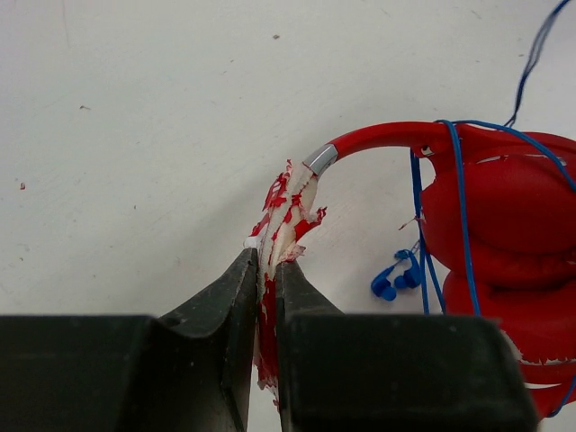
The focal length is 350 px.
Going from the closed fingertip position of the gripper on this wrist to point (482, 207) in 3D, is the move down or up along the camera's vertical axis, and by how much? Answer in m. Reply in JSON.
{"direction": "up", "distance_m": 0.022}

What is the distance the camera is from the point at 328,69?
1.190ft

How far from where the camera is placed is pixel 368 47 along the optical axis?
374 mm

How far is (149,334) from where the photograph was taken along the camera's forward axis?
0.034 meters

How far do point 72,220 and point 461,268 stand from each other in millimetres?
302

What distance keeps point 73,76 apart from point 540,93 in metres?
0.479

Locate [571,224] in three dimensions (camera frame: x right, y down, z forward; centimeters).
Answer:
(12.1, 0.2, 14.6)

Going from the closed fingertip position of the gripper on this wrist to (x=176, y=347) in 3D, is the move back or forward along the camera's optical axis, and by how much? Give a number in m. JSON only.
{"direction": "back", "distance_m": 0.108}

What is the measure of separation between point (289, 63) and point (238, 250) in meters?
0.201

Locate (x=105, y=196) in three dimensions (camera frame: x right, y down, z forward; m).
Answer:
(-0.156, -0.020, 0.313)

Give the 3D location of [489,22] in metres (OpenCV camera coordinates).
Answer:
(0.233, -0.220, 0.391)

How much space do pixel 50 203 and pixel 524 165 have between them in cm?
34.5

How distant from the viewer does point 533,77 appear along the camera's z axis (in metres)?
0.373

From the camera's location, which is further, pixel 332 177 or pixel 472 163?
pixel 332 177

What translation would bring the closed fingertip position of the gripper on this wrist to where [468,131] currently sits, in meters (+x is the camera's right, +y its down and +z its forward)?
(0.088, -0.055, 0.005)

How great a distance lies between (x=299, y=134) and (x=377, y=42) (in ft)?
0.468

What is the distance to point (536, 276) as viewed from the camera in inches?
6.33

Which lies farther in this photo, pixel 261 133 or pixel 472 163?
pixel 261 133

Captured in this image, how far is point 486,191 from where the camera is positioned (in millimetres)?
151

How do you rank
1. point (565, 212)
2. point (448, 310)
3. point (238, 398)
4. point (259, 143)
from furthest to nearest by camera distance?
point (259, 143) → point (448, 310) → point (565, 212) → point (238, 398)

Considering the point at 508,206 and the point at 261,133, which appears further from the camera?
the point at 261,133

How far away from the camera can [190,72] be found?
353 mm

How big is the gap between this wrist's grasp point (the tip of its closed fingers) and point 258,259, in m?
0.016

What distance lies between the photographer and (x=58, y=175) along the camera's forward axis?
0.316 meters

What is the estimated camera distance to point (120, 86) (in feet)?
1.132

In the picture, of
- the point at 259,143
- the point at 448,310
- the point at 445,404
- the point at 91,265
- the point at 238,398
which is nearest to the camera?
the point at 445,404

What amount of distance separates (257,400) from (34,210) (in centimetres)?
24.9
